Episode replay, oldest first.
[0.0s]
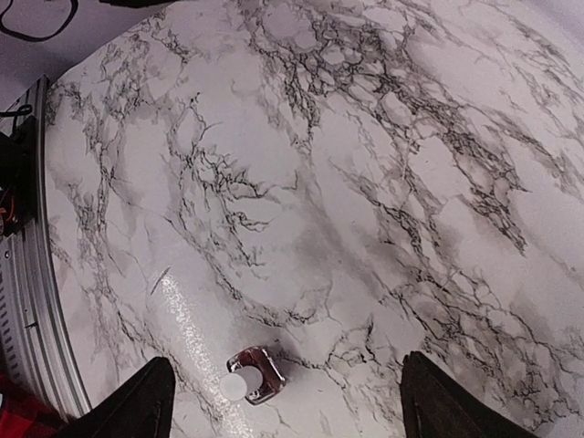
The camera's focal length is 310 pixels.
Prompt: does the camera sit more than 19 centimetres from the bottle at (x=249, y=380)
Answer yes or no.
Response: no

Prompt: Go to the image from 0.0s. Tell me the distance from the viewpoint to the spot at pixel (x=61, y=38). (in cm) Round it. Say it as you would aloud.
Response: thirty-nine centimetres

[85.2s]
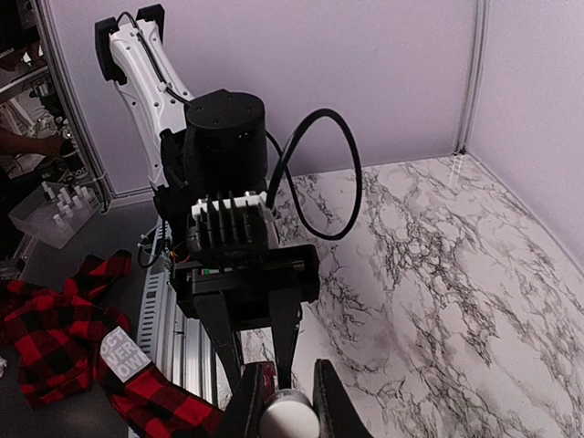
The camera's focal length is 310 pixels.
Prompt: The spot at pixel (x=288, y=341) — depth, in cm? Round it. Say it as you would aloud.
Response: eighteen centimetres

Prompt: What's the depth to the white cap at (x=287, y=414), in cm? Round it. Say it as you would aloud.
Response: six centimetres

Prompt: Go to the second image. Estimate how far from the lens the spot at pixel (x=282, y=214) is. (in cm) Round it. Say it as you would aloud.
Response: sixty-five centimetres

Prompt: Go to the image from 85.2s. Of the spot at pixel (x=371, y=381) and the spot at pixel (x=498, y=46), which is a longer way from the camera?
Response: the spot at pixel (x=498, y=46)

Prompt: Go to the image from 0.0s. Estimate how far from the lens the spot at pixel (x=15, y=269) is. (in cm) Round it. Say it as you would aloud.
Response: twenty-eight centimetres

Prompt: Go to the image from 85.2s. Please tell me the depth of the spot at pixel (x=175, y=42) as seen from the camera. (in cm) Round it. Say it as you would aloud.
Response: fifty-seven centimetres

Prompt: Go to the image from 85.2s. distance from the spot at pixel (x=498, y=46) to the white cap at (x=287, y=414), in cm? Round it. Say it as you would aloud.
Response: ninety centimetres

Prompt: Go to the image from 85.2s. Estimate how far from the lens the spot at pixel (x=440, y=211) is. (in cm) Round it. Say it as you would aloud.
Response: sixty-two centimetres

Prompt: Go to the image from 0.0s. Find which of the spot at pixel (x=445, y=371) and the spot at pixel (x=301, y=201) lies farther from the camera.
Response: the spot at pixel (x=301, y=201)

